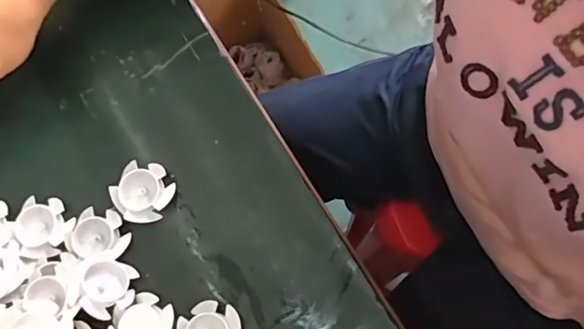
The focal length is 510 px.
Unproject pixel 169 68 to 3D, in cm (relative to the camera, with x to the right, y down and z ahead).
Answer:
(-9.1, -7.1, 37.8)

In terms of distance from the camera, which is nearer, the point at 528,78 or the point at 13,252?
the point at 528,78

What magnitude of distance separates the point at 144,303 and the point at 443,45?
24.4cm

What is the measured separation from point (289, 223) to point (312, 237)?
0.018 meters

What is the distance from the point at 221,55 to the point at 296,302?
0.186m

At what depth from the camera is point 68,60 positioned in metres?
0.400

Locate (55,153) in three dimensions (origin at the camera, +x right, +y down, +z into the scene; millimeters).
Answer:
(-172, -8, 370)

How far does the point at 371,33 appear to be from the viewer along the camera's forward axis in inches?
45.89

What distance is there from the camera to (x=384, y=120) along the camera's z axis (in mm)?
548

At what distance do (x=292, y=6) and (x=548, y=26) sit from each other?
1.006 meters

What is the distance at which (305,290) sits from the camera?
0.328 m

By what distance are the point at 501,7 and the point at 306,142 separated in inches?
13.39

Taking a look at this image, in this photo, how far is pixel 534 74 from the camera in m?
0.245

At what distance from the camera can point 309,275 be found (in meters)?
0.329

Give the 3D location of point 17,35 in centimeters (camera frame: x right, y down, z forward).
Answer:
(-17.8, -8.4, 33.3)

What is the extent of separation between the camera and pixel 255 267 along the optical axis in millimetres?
334

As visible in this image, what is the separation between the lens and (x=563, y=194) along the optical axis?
26.2 centimetres

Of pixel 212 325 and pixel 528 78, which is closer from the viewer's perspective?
pixel 528 78

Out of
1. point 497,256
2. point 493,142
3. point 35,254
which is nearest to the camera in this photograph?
point 493,142

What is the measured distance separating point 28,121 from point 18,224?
8.4 centimetres

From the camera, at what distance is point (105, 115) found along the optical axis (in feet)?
1.209

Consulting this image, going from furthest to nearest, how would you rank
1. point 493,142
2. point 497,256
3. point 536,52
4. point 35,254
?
point 497,256, point 35,254, point 493,142, point 536,52

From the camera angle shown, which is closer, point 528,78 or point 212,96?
point 528,78
